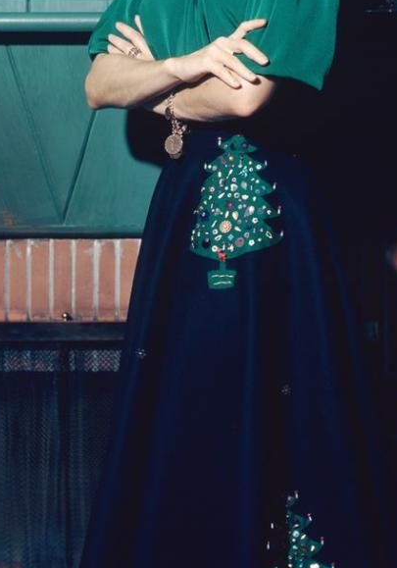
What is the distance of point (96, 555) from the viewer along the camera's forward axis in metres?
2.01

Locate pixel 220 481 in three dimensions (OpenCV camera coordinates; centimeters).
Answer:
(3, 28, 198)

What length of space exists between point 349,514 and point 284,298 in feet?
1.05

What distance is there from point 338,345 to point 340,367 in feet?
0.10

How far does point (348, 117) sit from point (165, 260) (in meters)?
0.51

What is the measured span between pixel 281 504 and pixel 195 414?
0.58ft

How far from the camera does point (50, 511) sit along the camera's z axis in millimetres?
2416

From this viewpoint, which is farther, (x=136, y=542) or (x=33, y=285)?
(x=33, y=285)

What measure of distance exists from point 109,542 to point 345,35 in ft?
2.64

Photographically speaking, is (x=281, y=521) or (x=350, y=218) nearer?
(x=281, y=521)

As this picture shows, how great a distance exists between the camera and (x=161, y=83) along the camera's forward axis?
2.02m

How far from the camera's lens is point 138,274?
208 cm

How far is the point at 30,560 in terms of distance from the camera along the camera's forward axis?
2.41 meters

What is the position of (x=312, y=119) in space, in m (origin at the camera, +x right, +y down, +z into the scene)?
(0.17, -0.25, 2.07)

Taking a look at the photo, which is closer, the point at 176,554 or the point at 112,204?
the point at 176,554

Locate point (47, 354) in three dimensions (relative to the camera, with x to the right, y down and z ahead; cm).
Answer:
(-26, 12, 240)

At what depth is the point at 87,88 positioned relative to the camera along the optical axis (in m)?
2.16

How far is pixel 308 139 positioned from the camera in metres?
2.08

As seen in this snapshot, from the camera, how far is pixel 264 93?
193 cm

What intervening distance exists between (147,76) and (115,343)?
21.9 inches

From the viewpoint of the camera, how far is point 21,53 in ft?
7.61
